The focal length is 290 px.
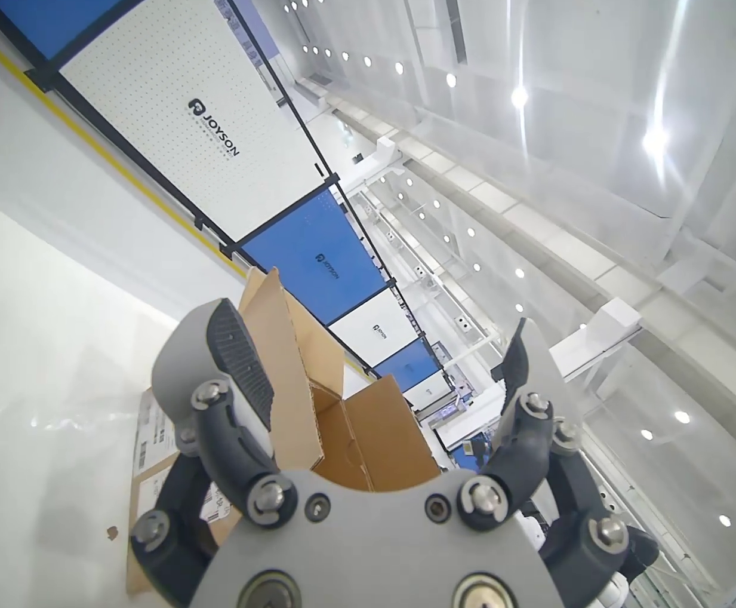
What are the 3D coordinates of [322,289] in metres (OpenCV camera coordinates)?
(-0.503, -0.162, 3.190)

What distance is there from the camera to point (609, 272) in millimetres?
4333

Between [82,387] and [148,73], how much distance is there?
2.158 meters

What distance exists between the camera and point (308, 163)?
228.2 cm

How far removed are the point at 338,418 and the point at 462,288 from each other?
7.150 m

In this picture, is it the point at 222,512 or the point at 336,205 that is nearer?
the point at 222,512

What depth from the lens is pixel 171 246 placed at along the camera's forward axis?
1830mm

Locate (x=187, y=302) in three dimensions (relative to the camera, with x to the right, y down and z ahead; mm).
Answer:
(-1052, -9, 1668)

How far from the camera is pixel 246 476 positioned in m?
0.067

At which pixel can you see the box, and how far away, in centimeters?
[372,434], 52.7 centimeters

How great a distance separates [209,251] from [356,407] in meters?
2.140

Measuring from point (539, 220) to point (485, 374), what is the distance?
138.83 inches

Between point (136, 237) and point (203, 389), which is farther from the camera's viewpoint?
point (136, 237)

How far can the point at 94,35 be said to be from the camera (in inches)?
55.50

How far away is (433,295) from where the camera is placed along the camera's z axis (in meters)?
7.248

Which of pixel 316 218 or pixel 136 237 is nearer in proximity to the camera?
pixel 136 237

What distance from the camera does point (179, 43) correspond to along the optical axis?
1.576m

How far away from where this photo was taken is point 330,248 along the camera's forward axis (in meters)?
2.883
